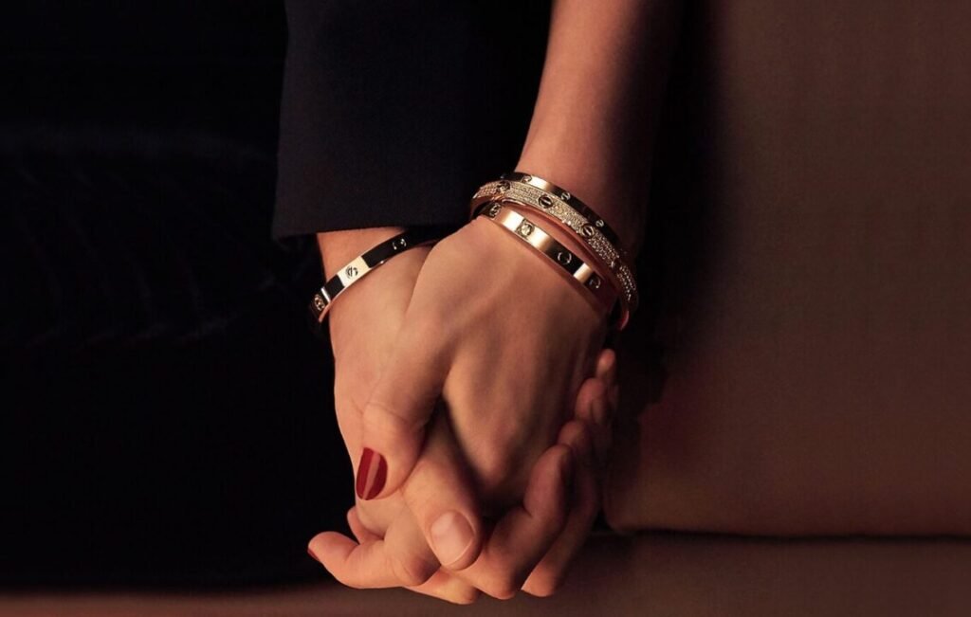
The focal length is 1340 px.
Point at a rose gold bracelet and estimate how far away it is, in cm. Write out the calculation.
Pixel: (569, 219)
Endpoints: (495, 180), (635, 278)
Apparent size = sqrt((635 - 495)^2 + (278 - 180)^2) = 171 px
True size ≈ 6.0 cm
Depth = focal length * true size / apparent size = 1340 * 6.0 / 171 = 47.0 cm
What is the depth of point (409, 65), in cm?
50.3
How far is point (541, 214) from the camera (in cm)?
47.2
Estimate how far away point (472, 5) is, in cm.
50.0
